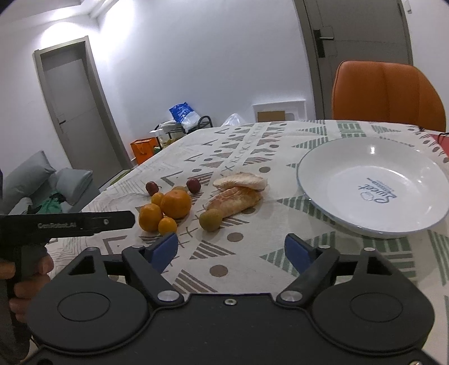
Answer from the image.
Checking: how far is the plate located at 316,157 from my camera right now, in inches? 10.8
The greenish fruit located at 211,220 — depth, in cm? 24.2
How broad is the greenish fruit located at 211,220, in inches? 1.1
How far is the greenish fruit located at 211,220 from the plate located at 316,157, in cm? 16.7
